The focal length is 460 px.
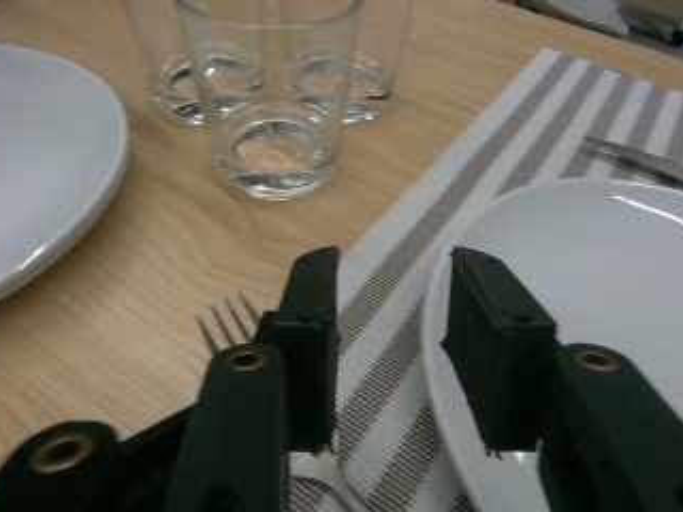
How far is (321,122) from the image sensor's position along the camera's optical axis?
0.20 meters

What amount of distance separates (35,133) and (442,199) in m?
0.20

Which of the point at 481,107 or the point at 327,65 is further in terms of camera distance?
the point at 481,107

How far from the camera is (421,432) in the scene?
0.15 m

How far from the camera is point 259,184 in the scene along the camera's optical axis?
8.63 inches

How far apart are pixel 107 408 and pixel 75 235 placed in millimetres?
66

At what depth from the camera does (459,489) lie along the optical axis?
0.14m

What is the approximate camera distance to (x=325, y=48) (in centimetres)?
16.9

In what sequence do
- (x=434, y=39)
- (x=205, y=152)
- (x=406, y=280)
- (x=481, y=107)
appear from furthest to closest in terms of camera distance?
1. (x=434, y=39)
2. (x=481, y=107)
3. (x=205, y=152)
4. (x=406, y=280)

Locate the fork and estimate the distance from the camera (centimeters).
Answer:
(237, 327), 17.6 centimeters

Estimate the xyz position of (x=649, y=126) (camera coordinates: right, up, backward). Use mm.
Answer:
(197, 82, -288)

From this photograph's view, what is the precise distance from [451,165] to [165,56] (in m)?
0.16

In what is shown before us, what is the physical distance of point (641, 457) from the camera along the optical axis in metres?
0.05

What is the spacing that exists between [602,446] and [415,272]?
146 mm

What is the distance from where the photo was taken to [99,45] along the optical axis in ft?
1.01

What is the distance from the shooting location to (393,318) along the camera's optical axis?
18.2 centimetres

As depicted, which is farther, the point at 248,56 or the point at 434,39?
the point at 434,39

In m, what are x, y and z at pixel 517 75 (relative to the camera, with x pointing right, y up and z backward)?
(0.123, 0.126, -0.319)
